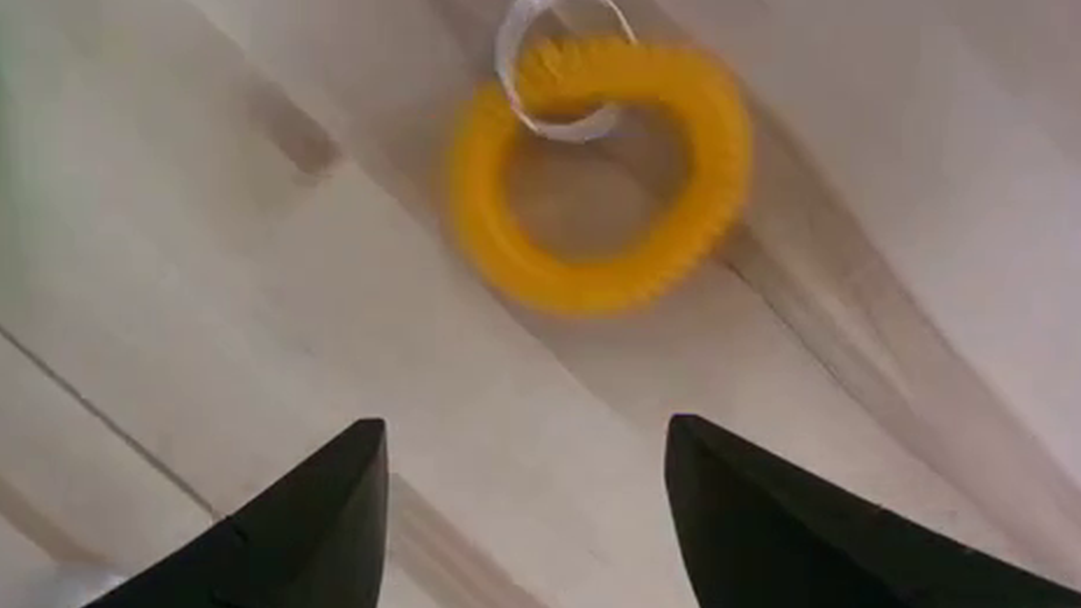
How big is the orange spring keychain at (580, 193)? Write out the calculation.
Physical size: about 5.0 cm
Opposite edges: (522, 302), (661, 44)
Apparent size = sqrt((661 - 522)^2 + (302 - 44)^2) = 293 px
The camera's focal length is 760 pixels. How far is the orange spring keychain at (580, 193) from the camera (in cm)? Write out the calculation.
Distance = focal length * physical size / apparent size = 760 * 5.0 / 293 = 13.0 cm
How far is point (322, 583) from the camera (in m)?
0.070
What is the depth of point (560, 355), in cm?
15.1
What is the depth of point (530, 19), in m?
0.130
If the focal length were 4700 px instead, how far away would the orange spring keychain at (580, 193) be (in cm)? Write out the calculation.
Distance = focal length * physical size / apparent size = 4700 * 5.0 / 293 = 80.2 cm
